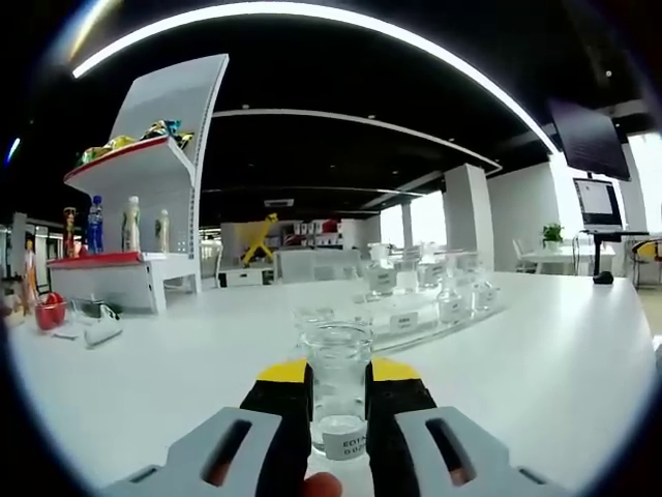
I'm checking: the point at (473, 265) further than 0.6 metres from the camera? No.
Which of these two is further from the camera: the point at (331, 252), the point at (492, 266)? point at (492, 266)
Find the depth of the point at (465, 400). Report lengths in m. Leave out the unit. 0.147
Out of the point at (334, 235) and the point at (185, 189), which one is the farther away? point at (334, 235)
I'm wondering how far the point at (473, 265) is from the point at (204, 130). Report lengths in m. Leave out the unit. 1.161
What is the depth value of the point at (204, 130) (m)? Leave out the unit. 0.773
